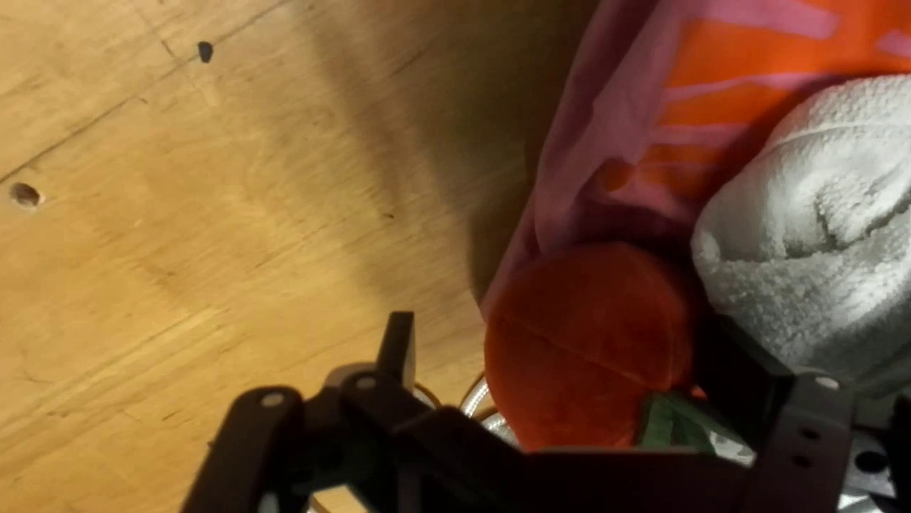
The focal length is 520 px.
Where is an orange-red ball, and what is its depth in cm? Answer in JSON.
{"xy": [583, 323], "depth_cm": 15.2}
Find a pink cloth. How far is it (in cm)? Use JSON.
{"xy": [606, 135], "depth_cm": 15.0}
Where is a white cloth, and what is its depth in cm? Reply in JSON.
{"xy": [839, 307], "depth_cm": 14.5}
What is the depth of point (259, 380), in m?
0.234
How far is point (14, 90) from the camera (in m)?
0.175
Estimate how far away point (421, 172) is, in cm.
19.2
